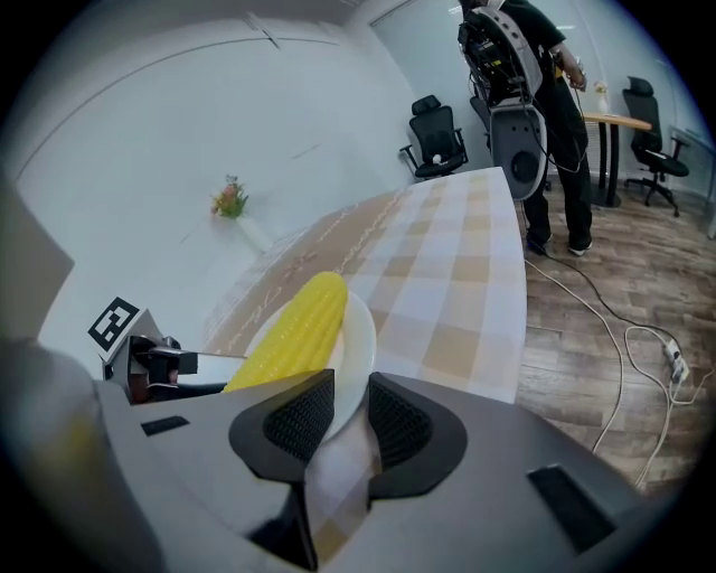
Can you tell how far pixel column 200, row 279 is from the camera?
58.7 cm.
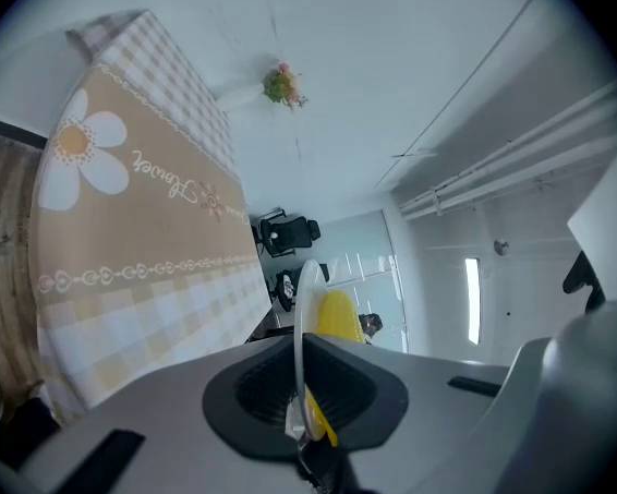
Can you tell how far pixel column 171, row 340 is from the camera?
15.9 cm.
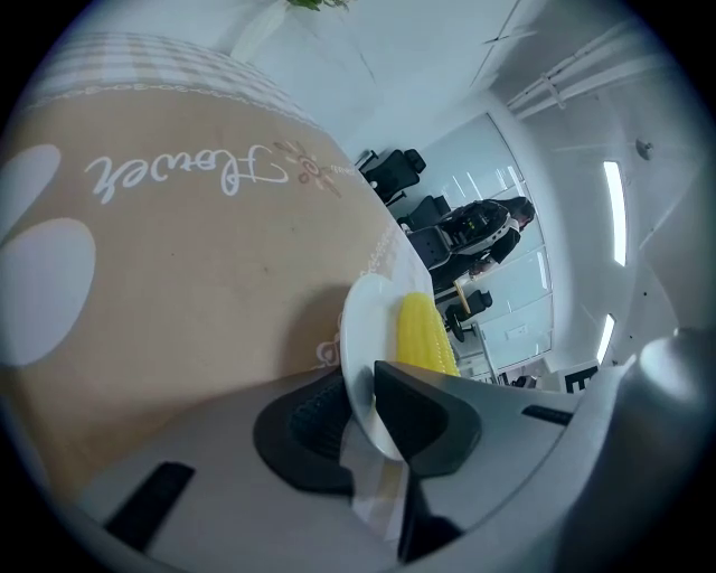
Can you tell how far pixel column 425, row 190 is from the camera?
210.5 cm.
